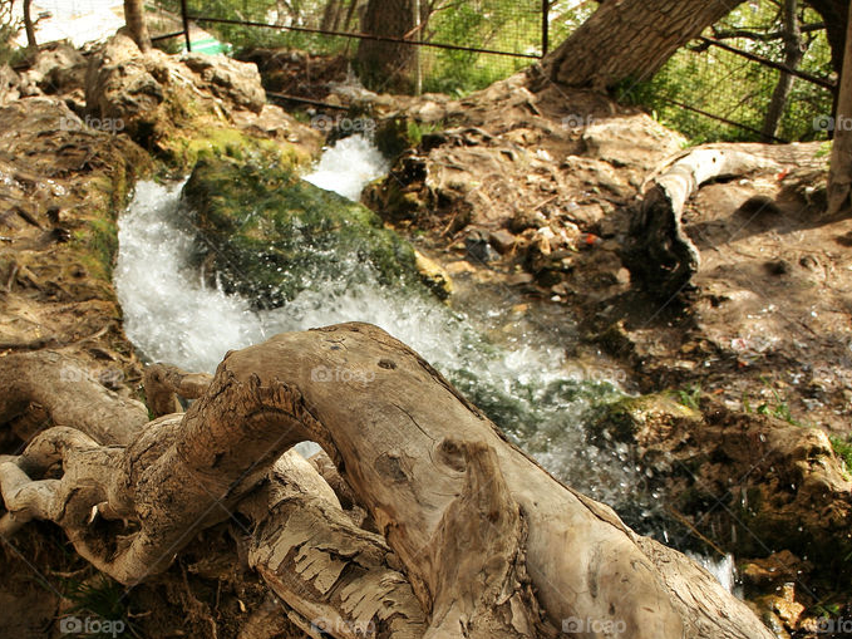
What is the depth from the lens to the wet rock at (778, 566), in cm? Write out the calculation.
Opposite edges: (741, 582), (810, 565)
True size across the view ≈ 35.1 cm
Size in pixels = √((810 - 741)² + (582 - 565)²) = 71 px
Focal length ≈ 820 px
Distance = focal length · true size / size in pixels = 820 · 35.1 / 71 = 405.4 cm
